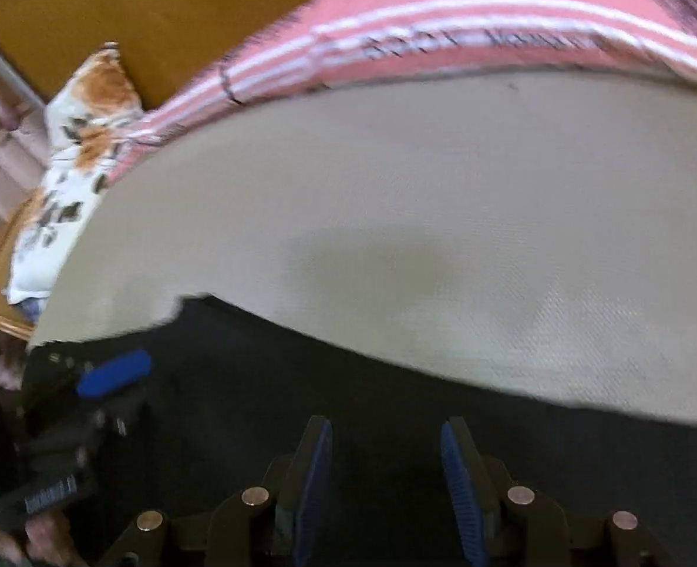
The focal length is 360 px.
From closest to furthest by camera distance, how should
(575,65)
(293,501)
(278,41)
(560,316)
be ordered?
1. (293,501)
2. (560,316)
3. (575,65)
4. (278,41)

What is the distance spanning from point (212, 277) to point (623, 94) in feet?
1.212

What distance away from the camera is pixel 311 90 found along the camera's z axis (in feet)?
1.195

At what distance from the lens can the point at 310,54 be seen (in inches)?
12.45

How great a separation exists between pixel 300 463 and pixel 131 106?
86.7 cm

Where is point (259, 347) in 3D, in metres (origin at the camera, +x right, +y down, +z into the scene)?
(-0.052, 0.036, 0.203)

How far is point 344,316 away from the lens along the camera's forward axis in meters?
0.201

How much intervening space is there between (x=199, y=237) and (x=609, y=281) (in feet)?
1.029

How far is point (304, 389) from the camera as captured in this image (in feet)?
0.579

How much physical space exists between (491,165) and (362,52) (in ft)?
0.603

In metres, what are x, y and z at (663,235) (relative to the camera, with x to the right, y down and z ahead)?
(0.172, -0.035, 0.143)

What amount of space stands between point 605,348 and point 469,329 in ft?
0.224

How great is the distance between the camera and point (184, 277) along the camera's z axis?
11.47 inches

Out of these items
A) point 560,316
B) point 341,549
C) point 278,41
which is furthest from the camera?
point 278,41

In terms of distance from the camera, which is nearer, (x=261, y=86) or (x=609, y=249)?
(x=609, y=249)

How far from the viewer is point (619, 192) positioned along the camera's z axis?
0.551 ft

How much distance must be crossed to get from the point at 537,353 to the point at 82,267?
23.60 inches

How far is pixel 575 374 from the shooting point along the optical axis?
0.134m

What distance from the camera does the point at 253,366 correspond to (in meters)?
0.195

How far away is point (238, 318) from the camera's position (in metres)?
0.227

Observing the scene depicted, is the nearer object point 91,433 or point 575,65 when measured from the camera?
point 91,433

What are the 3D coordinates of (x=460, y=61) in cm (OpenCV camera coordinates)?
(9.3, -20.4, 27.0)
